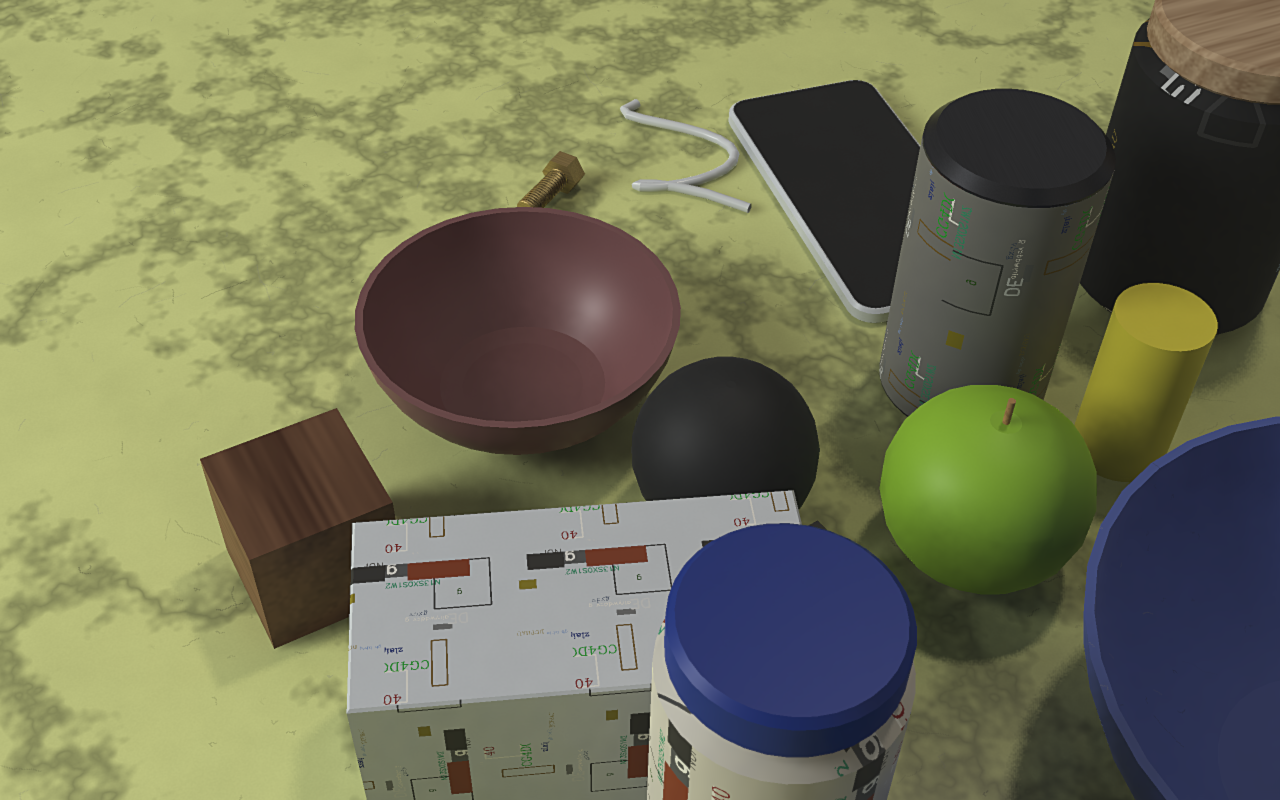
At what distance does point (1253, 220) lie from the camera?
565 millimetres

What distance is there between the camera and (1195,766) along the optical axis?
1.539 ft

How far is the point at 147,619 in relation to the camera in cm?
50.9

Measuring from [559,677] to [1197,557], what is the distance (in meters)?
0.231

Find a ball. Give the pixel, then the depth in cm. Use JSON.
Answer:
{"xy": [724, 434], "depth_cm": 49.1}

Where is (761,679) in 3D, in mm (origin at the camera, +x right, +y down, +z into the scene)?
(26, 60, 316)

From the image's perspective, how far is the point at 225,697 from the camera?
0.488m

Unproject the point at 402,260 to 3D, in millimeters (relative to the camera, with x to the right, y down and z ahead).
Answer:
(-94, -55, 581)

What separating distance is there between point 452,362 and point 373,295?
1.80 inches

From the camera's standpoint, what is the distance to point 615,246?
0.591 meters

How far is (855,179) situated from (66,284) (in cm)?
35.0

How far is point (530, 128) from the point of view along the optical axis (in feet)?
2.335

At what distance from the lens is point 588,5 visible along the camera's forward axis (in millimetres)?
790

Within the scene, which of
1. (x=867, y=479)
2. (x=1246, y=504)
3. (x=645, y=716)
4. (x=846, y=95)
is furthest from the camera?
(x=846, y=95)

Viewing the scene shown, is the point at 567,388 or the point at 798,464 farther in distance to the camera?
the point at 567,388

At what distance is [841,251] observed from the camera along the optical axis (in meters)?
0.639

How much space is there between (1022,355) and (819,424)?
84 mm

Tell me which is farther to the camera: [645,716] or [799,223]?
[799,223]
